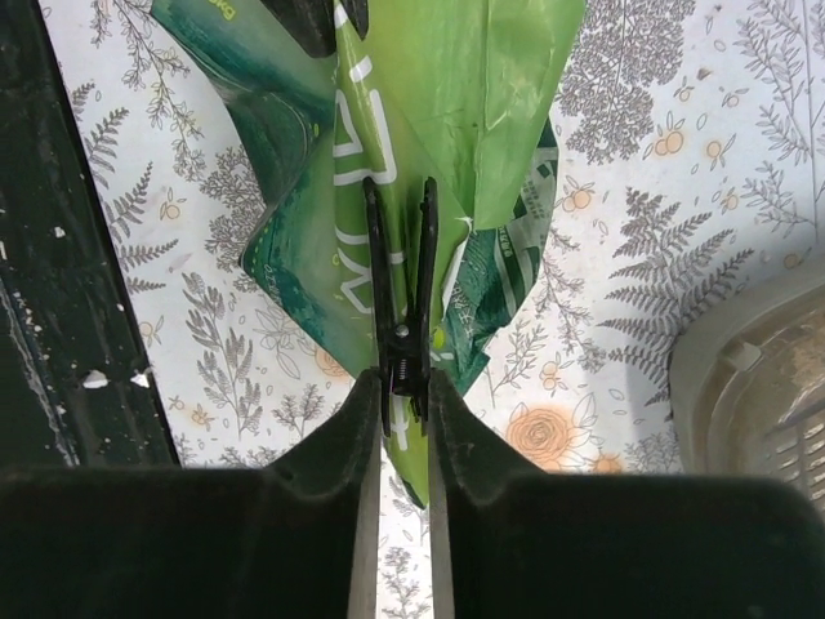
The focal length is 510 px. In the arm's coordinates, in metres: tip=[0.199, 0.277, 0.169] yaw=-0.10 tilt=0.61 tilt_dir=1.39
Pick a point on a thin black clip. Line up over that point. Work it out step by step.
Thin black clip: pixel (402, 341)
Going straight down, the gripper lands at: (408, 380)
Error right in the image ≈ -0.001 m
Error up in the image ≈ 0.013 m
Image right, in the arm's axes = (cos(yaw), sin(yaw)) = (cos(-0.10), sin(-0.10)) = (0.995, -0.100)
Image up, in the arm's axes = (-sin(yaw), cos(yaw)) = (0.100, 0.995)
Move = error right * image right + error up * image up = -0.001 * (0.995, -0.100) + 0.013 * (0.100, 0.995) = (0.000, 0.013) m
Target = tip + move = (0.199, 0.277) + (0.000, 0.013) = (0.199, 0.290) m
Length of the move = sqrt(0.000^2 + 0.013^2) = 0.013 m
Lined up already (within 0.02 m)? 0.013 < 0.02, so yes
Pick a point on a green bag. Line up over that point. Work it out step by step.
Green bag: pixel (440, 96)
Going straight down, the gripper lands at: (408, 380)
Error right in the image ≈ 0.010 m
Error up in the image ≈ 0.080 m
Image right, in the arm's axes = (cos(yaw), sin(yaw)) = (cos(-0.10), sin(-0.10)) = (0.995, -0.100)
Image up, in the arm's axes = (-sin(yaw), cos(yaw)) = (0.100, 0.995)
Move = error right * image right + error up * image up = 0.010 * (0.995, -0.100) + 0.080 * (0.100, 0.995) = (0.018, 0.079) m
Target = tip + move = (0.199, 0.277) + (0.018, 0.079) = (0.217, 0.356) m
Length of the move = sqrt(0.018^2 + 0.079^2) = 0.081 m
Lined up already (within 0.02 m)? 0.081 >= 0.02, so no
